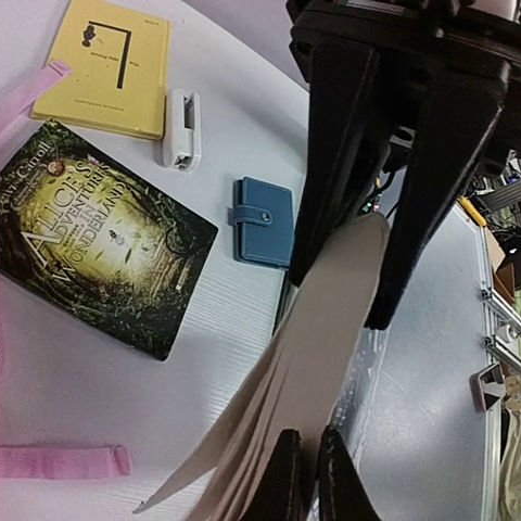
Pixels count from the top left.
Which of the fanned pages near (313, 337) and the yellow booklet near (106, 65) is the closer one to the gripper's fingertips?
The fanned pages.
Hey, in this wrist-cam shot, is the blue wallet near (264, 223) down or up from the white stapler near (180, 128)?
Down.
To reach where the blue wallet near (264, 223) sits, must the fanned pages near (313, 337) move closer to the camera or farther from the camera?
Farther.
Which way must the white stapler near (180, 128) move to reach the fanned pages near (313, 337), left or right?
Right.
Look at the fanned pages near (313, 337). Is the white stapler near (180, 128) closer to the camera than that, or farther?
Farther.
